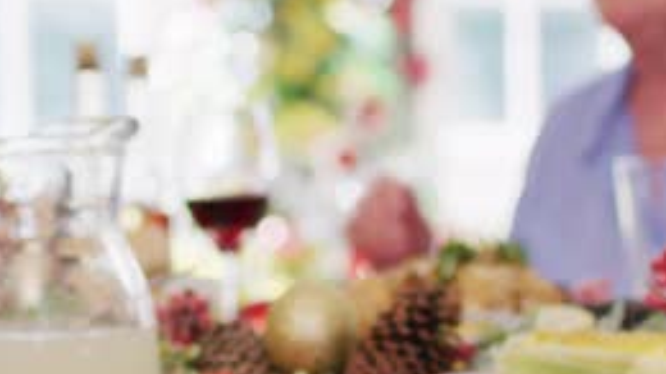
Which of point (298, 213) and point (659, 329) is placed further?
point (298, 213)

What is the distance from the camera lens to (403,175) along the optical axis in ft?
19.3

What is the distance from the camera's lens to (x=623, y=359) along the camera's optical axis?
3.88 feet

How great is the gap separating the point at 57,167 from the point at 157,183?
0.69 meters

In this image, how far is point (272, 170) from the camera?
1.83 meters

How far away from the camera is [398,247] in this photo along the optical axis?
7.68 feet

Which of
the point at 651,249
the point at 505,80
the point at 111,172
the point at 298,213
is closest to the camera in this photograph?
the point at 111,172

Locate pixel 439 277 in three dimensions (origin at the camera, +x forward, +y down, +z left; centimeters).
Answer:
(171, 8, -9)

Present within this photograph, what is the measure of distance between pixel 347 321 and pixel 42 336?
1.07 ft

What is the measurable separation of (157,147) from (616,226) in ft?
3.38

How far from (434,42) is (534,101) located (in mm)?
527

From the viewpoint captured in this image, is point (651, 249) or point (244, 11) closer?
point (651, 249)

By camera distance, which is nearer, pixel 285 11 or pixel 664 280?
pixel 664 280

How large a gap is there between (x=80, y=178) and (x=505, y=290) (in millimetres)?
610

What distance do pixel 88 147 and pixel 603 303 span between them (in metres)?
0.56

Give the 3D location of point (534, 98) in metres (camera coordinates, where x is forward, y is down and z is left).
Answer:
(6.41, -0.28, -0.64)

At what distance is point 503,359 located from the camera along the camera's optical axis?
4.07ft

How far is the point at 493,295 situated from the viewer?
5.76ft

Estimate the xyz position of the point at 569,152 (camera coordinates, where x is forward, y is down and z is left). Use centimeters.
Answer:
(290, -5, -34)

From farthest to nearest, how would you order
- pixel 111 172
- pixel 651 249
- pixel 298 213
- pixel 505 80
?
pixel 505 80 → pixel 298 213 → pixel 651 249 → pixel 111 172

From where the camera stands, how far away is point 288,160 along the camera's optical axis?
545cm

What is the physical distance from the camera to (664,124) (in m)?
2.83

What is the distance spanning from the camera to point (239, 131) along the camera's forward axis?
1.81m
